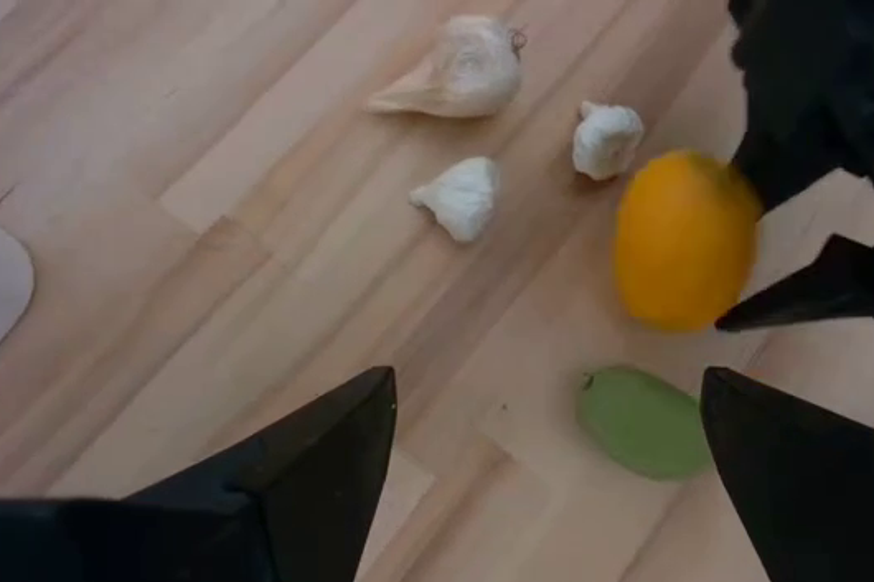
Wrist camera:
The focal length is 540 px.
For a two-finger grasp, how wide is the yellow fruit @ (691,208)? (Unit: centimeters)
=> That'd be about 5.3 cm.
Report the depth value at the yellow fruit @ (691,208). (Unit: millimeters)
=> I'd estimate 196 mm.
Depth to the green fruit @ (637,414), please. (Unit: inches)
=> Approximately 8.4 in.
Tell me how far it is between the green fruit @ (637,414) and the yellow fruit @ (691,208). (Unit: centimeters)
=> I get 8.3 cm.
